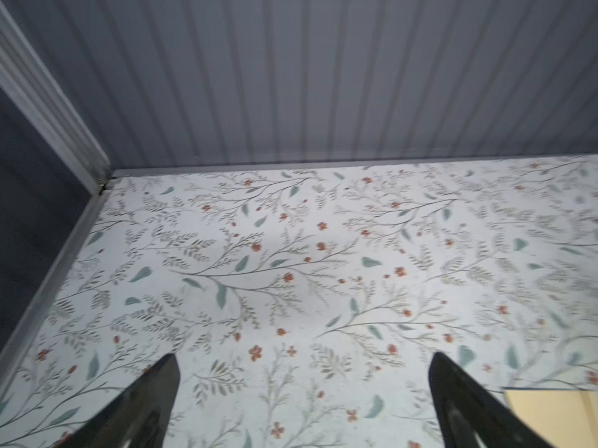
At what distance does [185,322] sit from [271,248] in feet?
0.51

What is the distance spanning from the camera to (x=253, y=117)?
0.49 m

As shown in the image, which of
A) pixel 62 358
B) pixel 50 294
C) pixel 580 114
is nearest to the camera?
pixel 62 358

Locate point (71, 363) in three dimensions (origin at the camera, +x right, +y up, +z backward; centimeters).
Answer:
(-28.0, -16.0, -31.4)

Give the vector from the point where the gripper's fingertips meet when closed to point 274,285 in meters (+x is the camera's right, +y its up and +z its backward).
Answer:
(-0.037, -0.034, -0.281)

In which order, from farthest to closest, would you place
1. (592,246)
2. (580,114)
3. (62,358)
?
(580,114), (592,246), (62,358)

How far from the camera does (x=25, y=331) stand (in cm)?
35.7

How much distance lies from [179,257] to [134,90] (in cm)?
28.7

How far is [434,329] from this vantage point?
0.33 m

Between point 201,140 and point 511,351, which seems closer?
point 511,351

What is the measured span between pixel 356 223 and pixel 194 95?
360mm

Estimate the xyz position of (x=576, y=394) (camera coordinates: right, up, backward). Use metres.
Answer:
(0.326, -0.188, -0.289)

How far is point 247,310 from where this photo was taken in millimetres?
352

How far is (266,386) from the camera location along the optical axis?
0.977 feet

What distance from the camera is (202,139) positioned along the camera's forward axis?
52.0cm

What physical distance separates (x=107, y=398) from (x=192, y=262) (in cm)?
17.7

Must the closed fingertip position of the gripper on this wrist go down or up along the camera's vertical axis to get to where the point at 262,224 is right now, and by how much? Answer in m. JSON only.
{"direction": "up", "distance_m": 0.049}

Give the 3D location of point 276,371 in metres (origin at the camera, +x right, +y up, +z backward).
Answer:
(-0.027, -0.169, -0.307)

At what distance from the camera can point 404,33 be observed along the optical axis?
15.56 inches

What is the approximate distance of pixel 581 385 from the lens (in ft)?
0.97

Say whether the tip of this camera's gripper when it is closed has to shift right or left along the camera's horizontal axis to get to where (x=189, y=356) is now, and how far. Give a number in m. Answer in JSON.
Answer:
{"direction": "left", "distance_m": 0.138}

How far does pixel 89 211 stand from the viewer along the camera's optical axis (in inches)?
19.32

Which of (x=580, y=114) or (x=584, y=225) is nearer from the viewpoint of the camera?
(x=584, y=225)

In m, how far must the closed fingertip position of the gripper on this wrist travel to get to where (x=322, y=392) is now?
0.24

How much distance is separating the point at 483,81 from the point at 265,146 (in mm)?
427

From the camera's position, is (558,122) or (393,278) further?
(558,122)

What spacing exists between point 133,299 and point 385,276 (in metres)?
0.37
